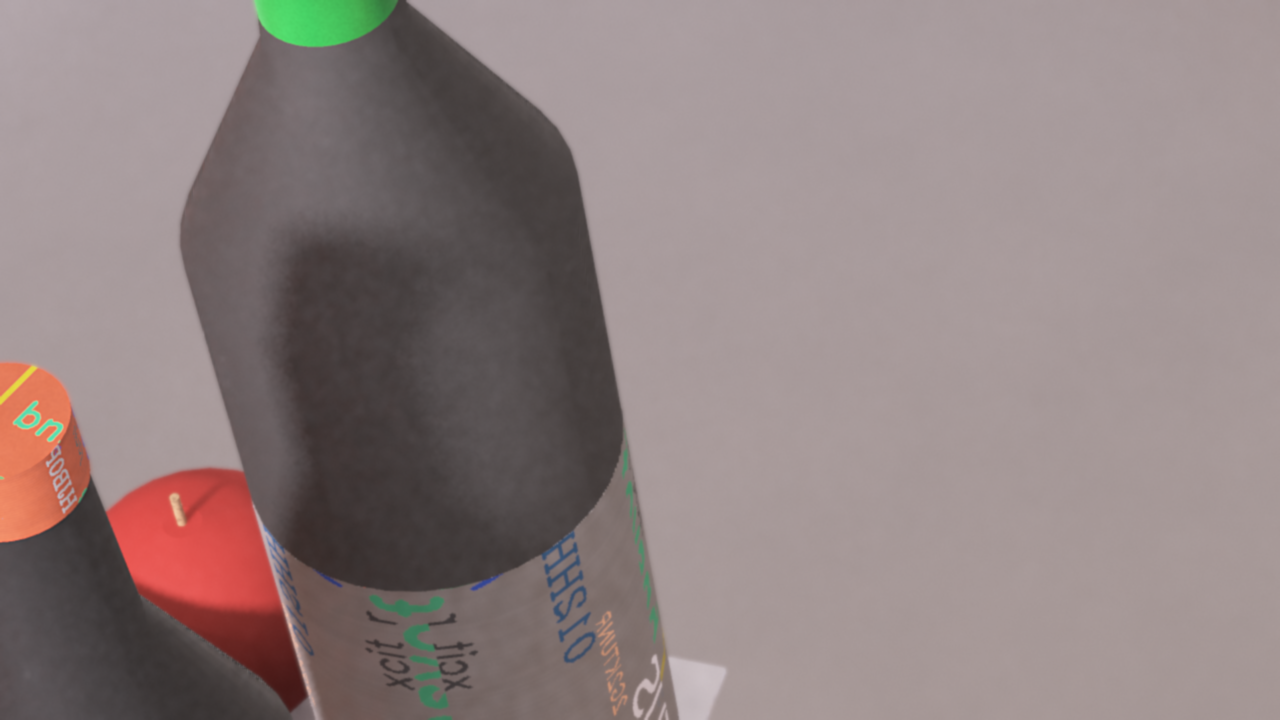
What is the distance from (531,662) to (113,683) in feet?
0.522

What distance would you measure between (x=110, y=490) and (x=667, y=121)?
0.354m

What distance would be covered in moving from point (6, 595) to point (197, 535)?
0.273 m

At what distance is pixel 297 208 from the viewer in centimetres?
84.0

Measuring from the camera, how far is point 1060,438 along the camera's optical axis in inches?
75.43

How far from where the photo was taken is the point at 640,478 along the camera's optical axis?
1930mm

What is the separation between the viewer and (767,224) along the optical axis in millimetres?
2035

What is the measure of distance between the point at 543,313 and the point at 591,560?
8.2cm

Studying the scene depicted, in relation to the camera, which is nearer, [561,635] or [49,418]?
[49,418]

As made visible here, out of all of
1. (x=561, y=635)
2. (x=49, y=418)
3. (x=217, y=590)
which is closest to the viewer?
(x=49, y=418)

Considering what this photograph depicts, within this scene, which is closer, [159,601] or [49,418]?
[49,418]

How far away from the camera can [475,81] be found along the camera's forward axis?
85.2cm

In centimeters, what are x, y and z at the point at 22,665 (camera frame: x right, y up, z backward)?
(-12.0, -5.9, -78.4)

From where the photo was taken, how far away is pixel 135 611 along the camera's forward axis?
0.792 meters

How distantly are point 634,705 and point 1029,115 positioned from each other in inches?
44.59

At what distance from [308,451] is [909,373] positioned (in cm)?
109.8

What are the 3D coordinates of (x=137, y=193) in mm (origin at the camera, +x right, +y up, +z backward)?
(-262, 87, -2105)

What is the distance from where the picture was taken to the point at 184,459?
1974mm

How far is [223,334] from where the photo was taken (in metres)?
0.865

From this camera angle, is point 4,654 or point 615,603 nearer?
point 4,654

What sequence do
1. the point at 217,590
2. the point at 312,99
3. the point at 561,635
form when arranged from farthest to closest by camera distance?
the point at 217,590, the point at 561,635, the point at 312,99

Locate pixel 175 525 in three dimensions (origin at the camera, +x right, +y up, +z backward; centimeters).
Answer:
(-12.0, -4.3, -104.5)

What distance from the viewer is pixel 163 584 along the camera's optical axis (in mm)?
1037
